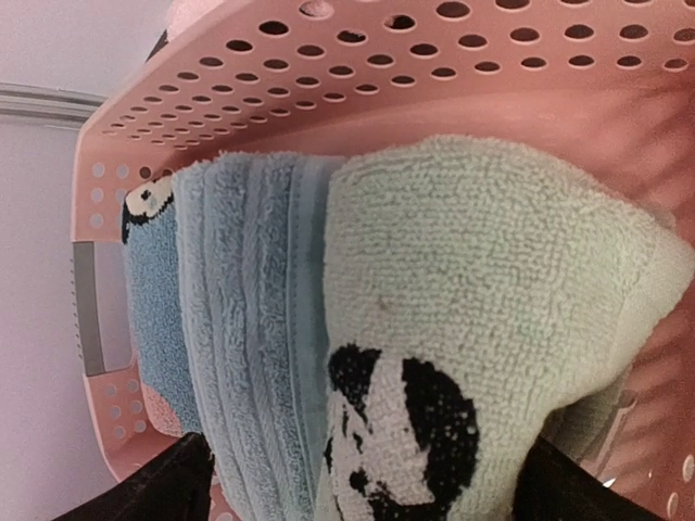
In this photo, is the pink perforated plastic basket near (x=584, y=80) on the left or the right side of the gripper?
Right.
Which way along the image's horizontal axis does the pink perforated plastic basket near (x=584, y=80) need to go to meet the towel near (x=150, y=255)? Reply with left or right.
Left.
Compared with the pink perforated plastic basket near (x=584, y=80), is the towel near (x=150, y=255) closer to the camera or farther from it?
Farther.
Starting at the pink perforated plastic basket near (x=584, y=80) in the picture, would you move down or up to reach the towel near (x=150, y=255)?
Down.
